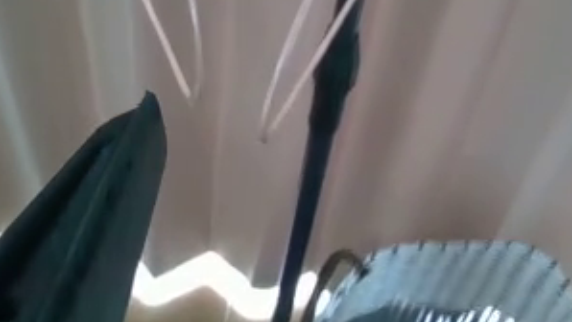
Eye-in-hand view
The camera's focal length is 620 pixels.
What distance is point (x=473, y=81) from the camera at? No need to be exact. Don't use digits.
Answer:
Eight hundred fifty-nine millimetres.
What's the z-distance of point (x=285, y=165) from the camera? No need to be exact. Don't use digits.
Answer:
One thousand twenty-eight millimetres.
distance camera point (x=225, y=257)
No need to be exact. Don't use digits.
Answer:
One thousand two hundred thirty millimetres.
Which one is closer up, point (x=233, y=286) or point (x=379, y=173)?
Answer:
Point (x=379, y=173).
